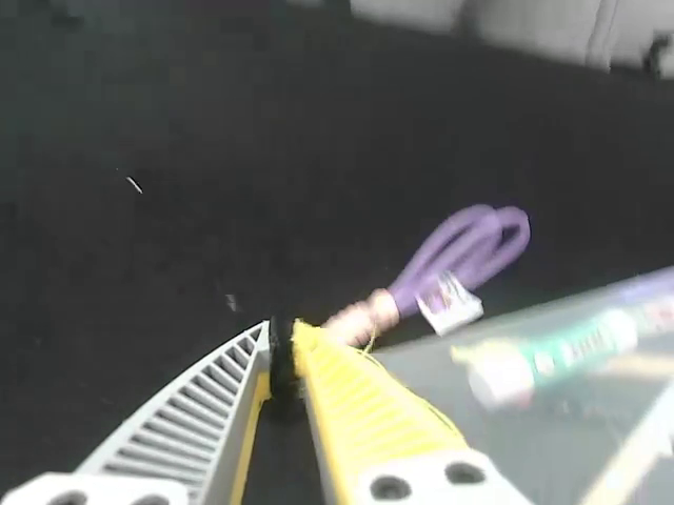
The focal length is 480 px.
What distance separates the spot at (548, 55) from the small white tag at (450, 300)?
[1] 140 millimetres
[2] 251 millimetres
[2]
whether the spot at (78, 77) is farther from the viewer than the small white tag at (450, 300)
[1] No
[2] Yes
[2]
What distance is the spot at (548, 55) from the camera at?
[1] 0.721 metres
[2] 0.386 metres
[2]
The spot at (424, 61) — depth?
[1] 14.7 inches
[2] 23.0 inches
[1]
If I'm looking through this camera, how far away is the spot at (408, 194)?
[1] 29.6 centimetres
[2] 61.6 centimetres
[1]
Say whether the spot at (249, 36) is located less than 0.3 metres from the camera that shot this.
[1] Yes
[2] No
[2]
